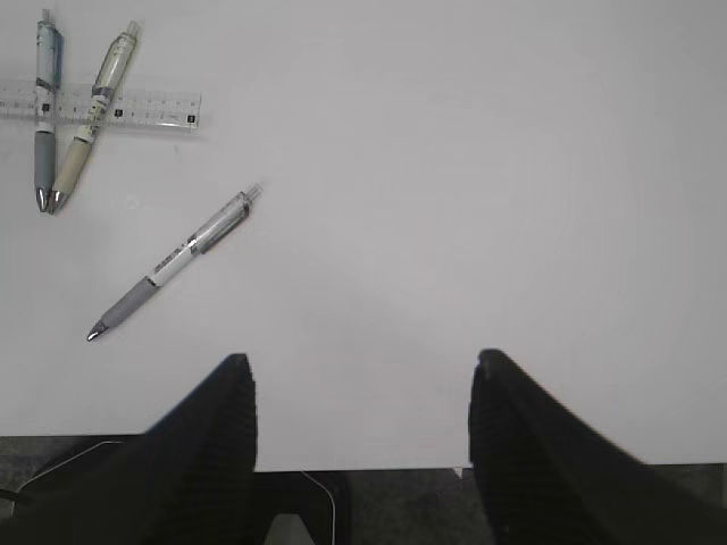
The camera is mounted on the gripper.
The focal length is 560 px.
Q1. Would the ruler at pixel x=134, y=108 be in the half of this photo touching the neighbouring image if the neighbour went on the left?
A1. Yes

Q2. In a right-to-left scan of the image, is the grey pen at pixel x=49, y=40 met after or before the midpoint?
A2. After

